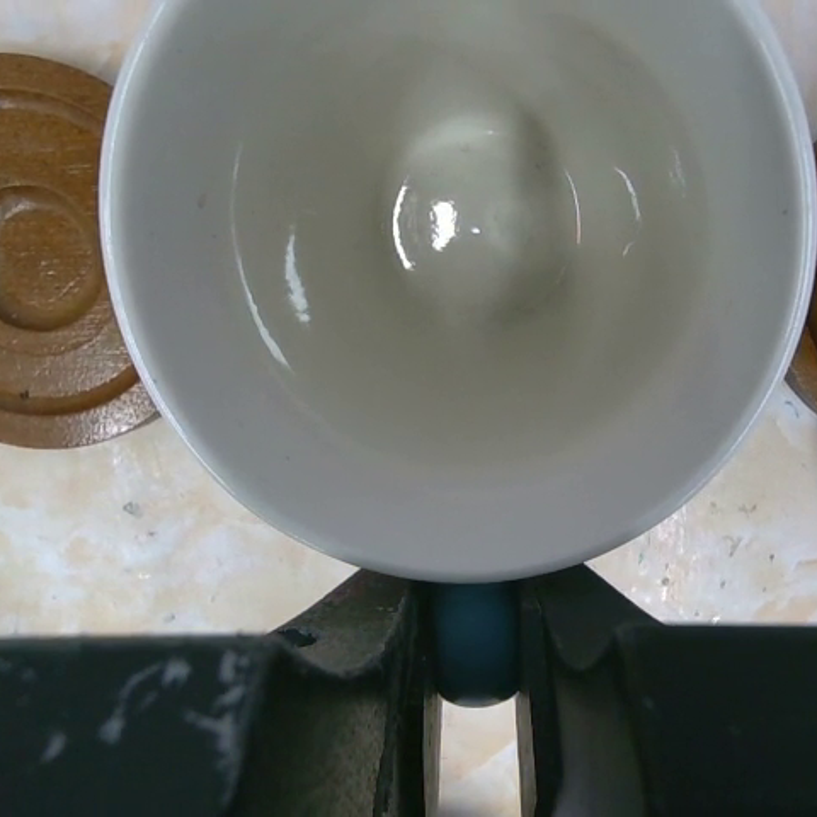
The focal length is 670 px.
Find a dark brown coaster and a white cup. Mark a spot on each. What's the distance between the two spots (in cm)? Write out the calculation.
Dark brown coaster: at (46, 373), depth ≈ 19.4 cm
White cup: at (458, 264), depth ≈ 12.5 cm
Difference in the image plane ≈ 12.7 cm
Depth difference = 19.4 − 12.5 = 6.9 cm
Straight-line distance = √(difference in the image plane² + depth difference²) = √(12.7² + 6.9²) = 14.5 cm
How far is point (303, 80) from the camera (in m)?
0.098
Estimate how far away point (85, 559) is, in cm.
21.3
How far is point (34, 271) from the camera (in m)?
0.191
